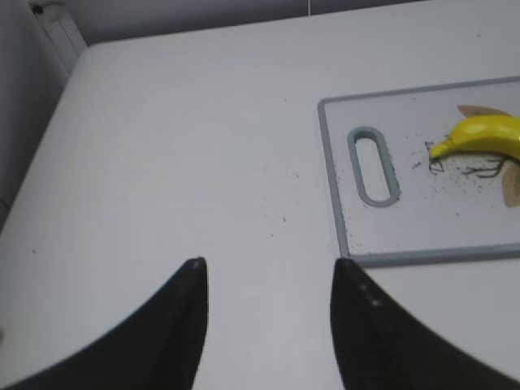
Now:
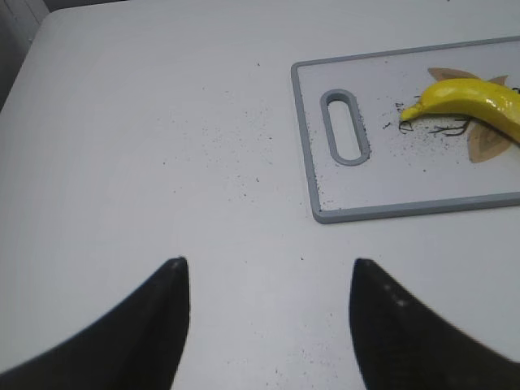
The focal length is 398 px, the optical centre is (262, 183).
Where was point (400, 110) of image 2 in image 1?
[430, 150]
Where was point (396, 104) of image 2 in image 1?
[426, 143]
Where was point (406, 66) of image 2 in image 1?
[436, 103]
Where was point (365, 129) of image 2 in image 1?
[393, 168]
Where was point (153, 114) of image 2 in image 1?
[181, 149]
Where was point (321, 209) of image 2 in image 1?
[349, 252]
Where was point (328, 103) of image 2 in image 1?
[355, 141]
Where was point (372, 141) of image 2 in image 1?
[401, 182]
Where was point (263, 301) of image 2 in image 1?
[289, 349]
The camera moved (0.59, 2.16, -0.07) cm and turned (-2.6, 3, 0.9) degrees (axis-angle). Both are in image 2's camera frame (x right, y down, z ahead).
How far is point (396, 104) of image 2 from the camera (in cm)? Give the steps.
Match in image 1: (426, 143)
Lens distortion: small
With the camera's turn undone = (426, 143) rotated by (2.6, -3, -0.9) degrees = (402, 123)
Parallax in y = 123 - 104 = 19 px
Pixels from centre = 123 - 183 = -60 px
Depth = (focal length × move down - pixels from centre × move ahead) / parallax = (398 × 2.16 - (-60) × (-0.07)) / 19 = (859.68 - 4.2) / 19 = 855.48 / 19 = 45.0 cm
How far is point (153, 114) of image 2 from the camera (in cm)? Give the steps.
Match in image 1: (181, 149)
Lens distortion: small
With the camera's turn undone = (181, 149) rotated by (2.6, -3, -0.9) degrees = (158, 132)
Parallax in y = 132 - 114 = 18 px
Pixels from centre = 132 - 183 = -51 px
Depth = (focal length × move down - pixels from centre × move ahead) / parallax = (398 × 2.16 - (-51) × (-0.07)) / 18 = (859.68 - 3.57) / 18 = 856.11 / 18 = 47.6 cm
